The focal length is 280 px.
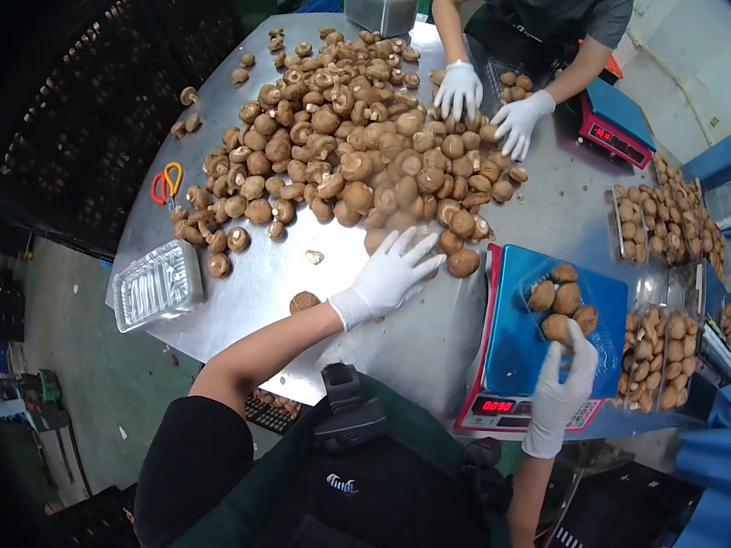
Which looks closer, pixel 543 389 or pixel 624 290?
pixel 543 389

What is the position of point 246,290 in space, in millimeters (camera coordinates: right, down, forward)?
(-220, 30, 483)

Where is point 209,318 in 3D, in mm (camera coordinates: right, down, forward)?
(-302, 84, 474)

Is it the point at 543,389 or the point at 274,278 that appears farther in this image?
the point at 274,278

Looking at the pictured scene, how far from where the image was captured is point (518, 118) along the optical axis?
46.3 cm

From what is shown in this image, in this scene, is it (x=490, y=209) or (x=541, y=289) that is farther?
(x=490, y=209)

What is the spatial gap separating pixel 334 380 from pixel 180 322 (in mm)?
404

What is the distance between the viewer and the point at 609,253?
48.1 centimetres

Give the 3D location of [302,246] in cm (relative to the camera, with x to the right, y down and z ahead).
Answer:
(-11.4, -4.9, 49.9)

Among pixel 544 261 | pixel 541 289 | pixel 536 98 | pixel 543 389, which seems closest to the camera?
pixel 543 389

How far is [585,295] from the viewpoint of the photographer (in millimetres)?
341

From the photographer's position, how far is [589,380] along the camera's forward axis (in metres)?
0.223

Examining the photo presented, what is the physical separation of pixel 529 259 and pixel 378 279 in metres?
0.231

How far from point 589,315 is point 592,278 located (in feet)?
0.217

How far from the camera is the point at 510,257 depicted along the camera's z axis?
1.229 feet

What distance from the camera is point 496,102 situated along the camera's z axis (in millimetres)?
568

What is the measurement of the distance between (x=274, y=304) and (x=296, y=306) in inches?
2.60

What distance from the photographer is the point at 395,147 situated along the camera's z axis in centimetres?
42.3

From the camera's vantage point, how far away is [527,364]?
34.2 cm

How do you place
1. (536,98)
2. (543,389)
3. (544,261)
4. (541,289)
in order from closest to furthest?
(543,389), (541,289), (544,261), (536,98)

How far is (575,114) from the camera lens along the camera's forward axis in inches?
21.02

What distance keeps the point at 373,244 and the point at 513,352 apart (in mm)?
286

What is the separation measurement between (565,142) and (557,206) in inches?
8.59
